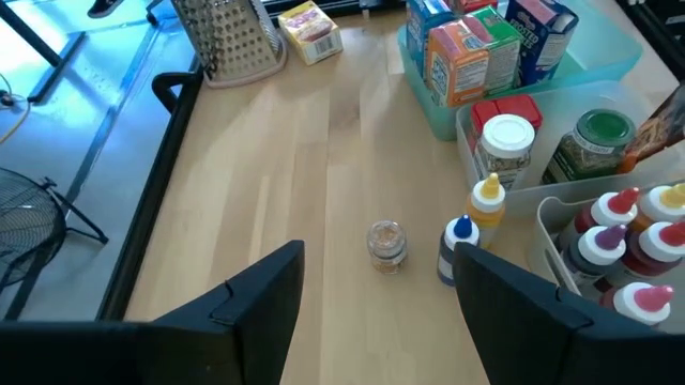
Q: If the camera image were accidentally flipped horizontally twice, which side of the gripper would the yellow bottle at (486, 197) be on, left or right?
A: right
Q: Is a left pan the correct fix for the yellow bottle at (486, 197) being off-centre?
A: no
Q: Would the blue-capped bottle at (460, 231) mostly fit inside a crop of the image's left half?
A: no
